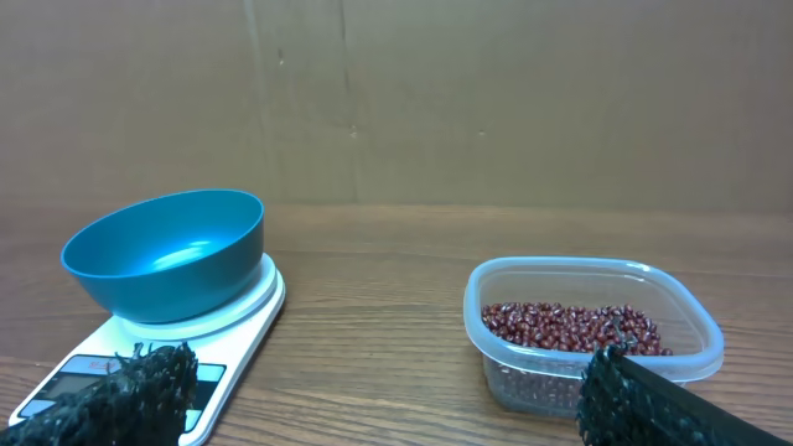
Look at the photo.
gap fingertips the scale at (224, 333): 29.6 centimeters
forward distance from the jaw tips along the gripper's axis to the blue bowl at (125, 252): 27.6 centimeters
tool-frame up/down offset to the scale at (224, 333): down: 16.0 centimeters
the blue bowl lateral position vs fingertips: left: 26.9 centimeters
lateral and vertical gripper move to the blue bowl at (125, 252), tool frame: left: 26.9 centimeters, then down: 12.2 centimeters
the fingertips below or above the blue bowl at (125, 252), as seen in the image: below
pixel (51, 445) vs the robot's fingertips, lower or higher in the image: lower
